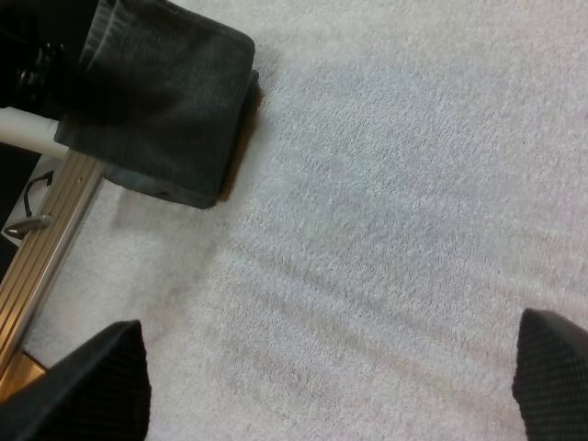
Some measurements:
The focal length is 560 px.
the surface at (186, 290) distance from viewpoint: 51.7 centimetres.
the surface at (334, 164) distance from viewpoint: 47.7 centimetres.
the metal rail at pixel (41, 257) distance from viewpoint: 63.7 centimetres.
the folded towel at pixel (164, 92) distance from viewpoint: 48.4 centimetres.
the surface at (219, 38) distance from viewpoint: 50.5 centimetres.
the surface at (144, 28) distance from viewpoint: 46.5 centimetres.
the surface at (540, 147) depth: 38.4 centimetres.
